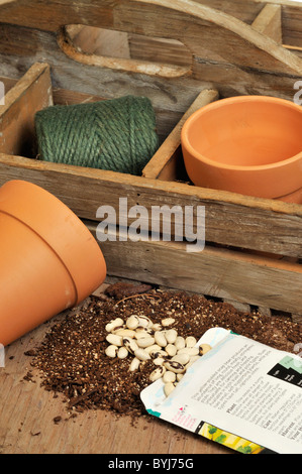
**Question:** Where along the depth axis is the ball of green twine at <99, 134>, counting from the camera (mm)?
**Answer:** 1126 mm

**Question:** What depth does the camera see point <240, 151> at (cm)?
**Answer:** 116.7 cm

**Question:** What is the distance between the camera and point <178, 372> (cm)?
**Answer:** 101.7 cm

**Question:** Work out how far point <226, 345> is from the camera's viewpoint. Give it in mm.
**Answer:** 1037 mm

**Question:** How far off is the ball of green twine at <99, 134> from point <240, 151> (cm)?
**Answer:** 15.0 cm

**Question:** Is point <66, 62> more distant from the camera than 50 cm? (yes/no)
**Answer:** Yes

